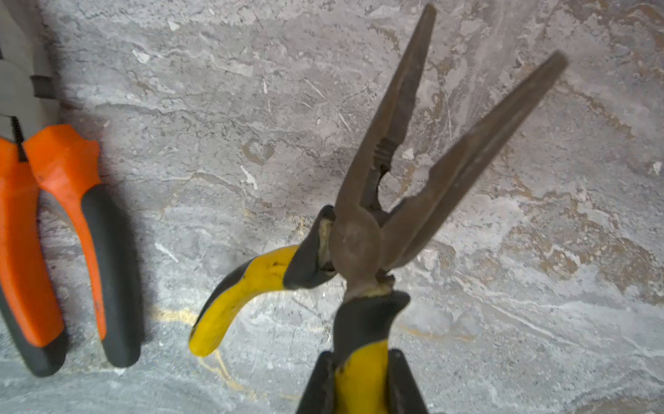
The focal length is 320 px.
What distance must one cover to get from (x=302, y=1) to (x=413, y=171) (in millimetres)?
92

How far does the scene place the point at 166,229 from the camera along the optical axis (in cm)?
16.9

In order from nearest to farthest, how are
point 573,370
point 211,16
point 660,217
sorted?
point 211,16
point 660,217
point 573,370

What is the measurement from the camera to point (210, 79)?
0.15m

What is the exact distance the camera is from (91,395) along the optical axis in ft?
0.62

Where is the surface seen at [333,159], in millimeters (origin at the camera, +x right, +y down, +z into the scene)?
(2, -23, 161)

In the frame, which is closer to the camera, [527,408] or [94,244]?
[94,244]

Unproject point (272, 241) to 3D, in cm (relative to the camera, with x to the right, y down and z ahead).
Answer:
(-2.9, 1.6, 17.0)

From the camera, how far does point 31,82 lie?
0.457ft

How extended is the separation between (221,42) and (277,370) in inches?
6.33

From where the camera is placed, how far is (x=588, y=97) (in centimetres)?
15.5

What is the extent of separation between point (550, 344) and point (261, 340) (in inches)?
6.73

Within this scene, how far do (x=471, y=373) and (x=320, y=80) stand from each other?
179mm

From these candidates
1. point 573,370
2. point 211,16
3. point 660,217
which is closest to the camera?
point 211,16

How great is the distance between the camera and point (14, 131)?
0.14m

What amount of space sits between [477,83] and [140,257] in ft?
0.62

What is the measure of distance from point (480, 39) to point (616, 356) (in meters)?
0.20

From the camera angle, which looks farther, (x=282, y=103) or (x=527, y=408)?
(x=527, y=408)

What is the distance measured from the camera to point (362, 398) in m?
0.07

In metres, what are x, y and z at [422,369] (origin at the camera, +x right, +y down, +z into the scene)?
(0.054, 0.088, 0.190)

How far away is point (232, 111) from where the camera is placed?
0.16 m

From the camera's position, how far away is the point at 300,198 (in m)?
0.17

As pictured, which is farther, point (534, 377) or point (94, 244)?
point (534, 377)
